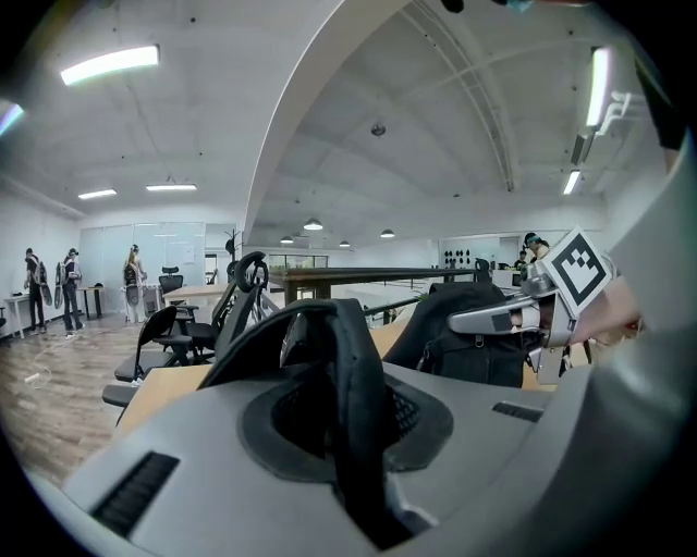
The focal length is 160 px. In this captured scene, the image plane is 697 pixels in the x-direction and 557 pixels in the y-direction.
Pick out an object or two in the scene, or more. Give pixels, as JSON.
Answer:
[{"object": "padded black shoulder strap", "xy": [352, 374]}]

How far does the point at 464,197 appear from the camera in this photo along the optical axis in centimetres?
491.5

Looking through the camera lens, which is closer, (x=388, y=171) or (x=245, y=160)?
(x=245, y=160)

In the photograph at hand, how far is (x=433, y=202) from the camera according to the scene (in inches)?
221.84

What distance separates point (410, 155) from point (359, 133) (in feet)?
4.58

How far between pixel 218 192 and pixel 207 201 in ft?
1.38

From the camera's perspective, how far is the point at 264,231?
6701mm

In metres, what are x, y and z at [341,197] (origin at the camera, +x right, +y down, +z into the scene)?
(-0.236, -2.915, 5.534)

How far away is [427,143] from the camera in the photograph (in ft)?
9.13

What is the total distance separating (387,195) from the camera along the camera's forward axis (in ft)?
17.82

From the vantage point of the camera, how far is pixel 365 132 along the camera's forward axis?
2.66 meters

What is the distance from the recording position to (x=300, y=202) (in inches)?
223.87

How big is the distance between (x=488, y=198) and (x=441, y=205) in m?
1.74

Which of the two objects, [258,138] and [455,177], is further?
[455,177]

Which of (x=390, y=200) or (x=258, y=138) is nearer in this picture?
(x=258, y=138)

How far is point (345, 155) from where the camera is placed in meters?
3.39

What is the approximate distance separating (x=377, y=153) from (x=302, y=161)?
184.8 centimetres

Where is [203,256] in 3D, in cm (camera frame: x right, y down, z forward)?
(-398.5, -61.4, 363.9)
